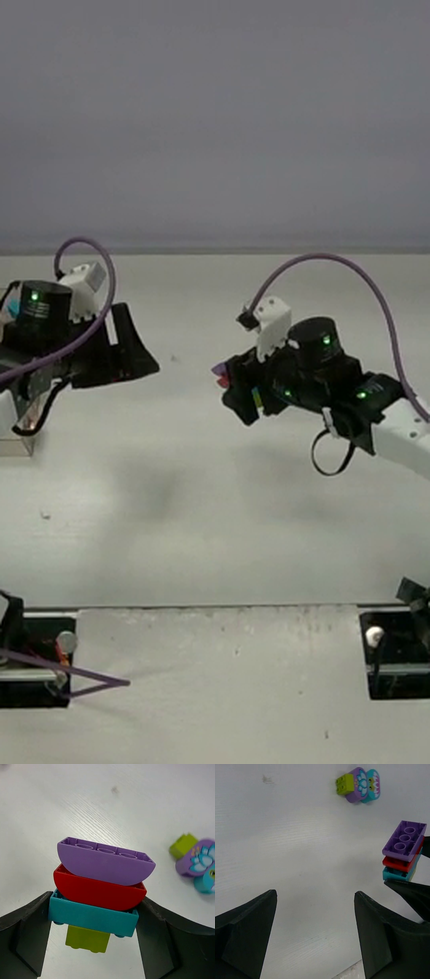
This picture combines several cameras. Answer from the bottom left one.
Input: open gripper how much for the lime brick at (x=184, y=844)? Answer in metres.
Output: 0.024 metres
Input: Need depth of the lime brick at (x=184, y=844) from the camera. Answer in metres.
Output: 0.263 metres
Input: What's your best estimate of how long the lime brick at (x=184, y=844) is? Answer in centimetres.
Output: 4.4 centimetres
